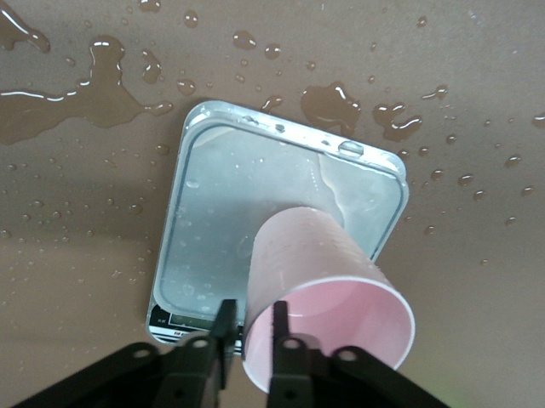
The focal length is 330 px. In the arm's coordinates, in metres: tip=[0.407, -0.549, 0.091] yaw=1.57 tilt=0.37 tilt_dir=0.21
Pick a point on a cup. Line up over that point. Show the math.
Cup: at (309, 265)
Where the gripper would land: (254, 332)
Gap right in the picture ≈ 0.025 m
Gap up in the picture ≈ 0.044 m
Picture right, in the arm's axes = (cos(yaw), sin(yaw)) = (cos(1.57), sin(1.57)) = (0.001, 1.000)
Picture up, in the arm's axes = (-sin(yaw), cos(yaw)) = (-1.000, 0.001)
Move = gap right × picture right + gap up × picture up = 0.025 × (0.001, 1.000) + 0.044 × (-1.000, 0.001) = (-0.044, 0.025) m
Goal = tip + move = (0.407, -0.549) + (-0.044, 0.025) = (0.363, -0.524) m
Distance to move = √((-0.044)² + 0.025²) = 0.051 m
Lined up already (within 0.02 m)? 0.051 ≥ 0.02, so no
